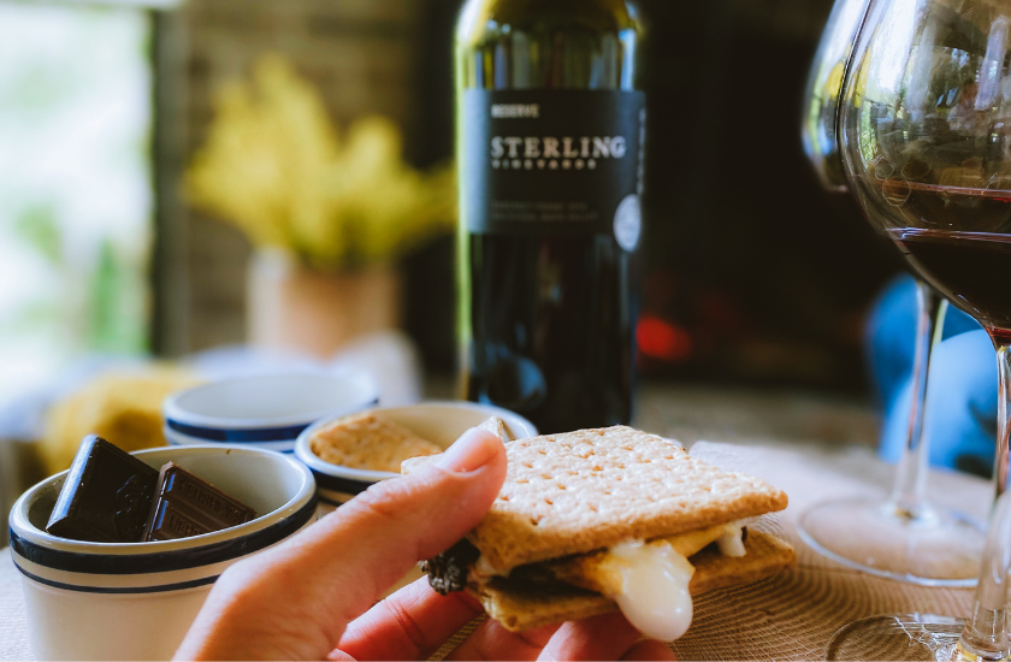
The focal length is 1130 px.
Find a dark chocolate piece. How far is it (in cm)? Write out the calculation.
Pixel: (190, 507)
Edge pixels: (152, 506), (255, 512)
Size in pixels = √((255 − 152)² + (512 − 506)²) = 103 px
Real size ≈ 2.6 cm
Depth = focal length × real size ÷ size in pixels = 1130 × 2.6 ÷ 103 = 28.5 cm
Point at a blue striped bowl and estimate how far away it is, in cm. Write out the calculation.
Pixel: (261, 409)
Edge pixels: (165, 424), (374, 392)
Size in pixels = √((374 − 165)² + (424 − 392)²) = 211 px
Real size ≈ 7.2 cm
Depth = focal length × real size ÷ size in pixels = 1130 × 7.2 ÷ 211 = 38.6 cm
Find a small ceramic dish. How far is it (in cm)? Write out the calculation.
Pixel: (411, 418)
Edge pixels: (312, 471), (519, 415)
Size in pixels = √((519 − 312)² + (471 − 415)²) = 214 px
Real size ≈ 6.5 cm
Depth = focal length × real size ÷ size in pixels = 1130 × 6.5 ÷ 214 = 34.3 cm
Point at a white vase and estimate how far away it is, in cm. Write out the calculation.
Pixel: (317, 303)
Edge pixels: (248, 303), (398, 305)
Size in pixels = √((398 − 248)² + (305 − 303)²) = 150 px
Real size ≈ 11.7 cm
Depth = focal length × real size ÷ size in pixels = 1130 × 11.7 ÷ 150 = 88.1 cm
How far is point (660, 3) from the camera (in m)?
1.072
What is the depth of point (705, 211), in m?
1.122
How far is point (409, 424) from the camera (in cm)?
34.7
